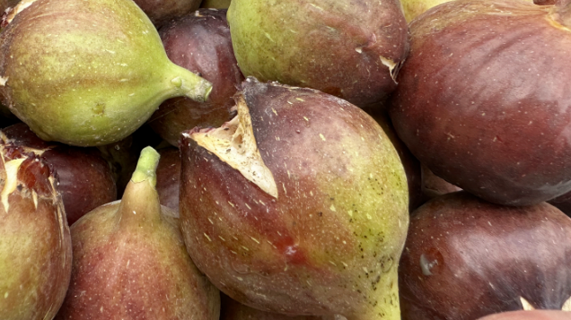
Input: How much is the width of the fig near (295,205)?
Output: 50 mm
Input: Which of these is closer to the viewer: the green fig near (85,65) or the fig near (295,205)?
Output: The fig
